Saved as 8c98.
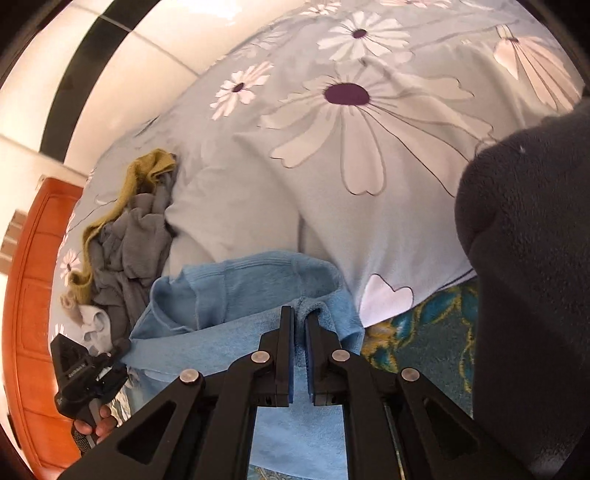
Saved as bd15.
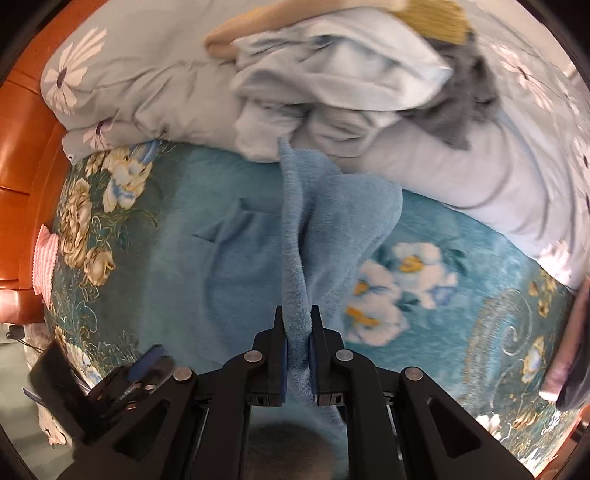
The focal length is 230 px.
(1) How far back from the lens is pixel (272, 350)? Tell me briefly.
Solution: Roughly 86 mm from the viewpoint.
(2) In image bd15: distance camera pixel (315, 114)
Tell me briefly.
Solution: The camera is 202 mm from pixel (315, 114).
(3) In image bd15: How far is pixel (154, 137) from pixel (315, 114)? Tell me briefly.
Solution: Straight line: 280 mm.
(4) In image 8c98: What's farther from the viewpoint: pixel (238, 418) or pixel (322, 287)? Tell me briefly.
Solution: Pixel (322, 287) is more distant.
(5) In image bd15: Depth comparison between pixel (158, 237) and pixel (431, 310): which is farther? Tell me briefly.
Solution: Probably pixel (158, 237).
